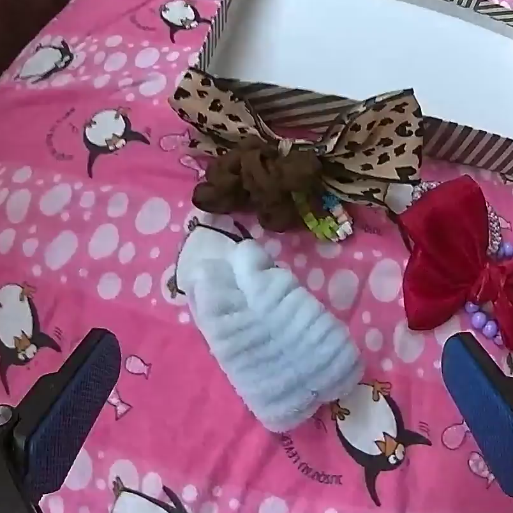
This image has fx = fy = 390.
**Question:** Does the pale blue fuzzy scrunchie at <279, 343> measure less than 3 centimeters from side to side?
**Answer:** No

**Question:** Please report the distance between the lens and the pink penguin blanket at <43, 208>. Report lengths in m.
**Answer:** Roughly 0.202 meters

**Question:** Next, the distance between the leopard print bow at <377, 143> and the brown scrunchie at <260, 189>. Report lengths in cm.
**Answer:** Roughly 6.7 centimeters

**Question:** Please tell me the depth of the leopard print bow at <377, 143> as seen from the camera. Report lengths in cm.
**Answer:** Roughly 19.8 centimeters

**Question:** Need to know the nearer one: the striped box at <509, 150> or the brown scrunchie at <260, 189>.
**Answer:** The brown scrunchie

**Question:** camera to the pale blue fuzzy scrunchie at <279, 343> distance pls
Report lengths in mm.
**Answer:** Roughly 148 millimeters

